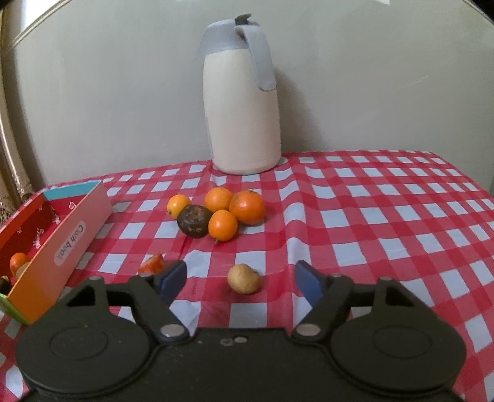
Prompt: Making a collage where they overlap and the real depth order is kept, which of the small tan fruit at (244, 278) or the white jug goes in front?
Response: the small tan fruit

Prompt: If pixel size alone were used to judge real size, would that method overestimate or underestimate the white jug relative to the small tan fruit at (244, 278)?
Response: underestimate

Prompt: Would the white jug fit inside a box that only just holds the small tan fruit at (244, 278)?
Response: no

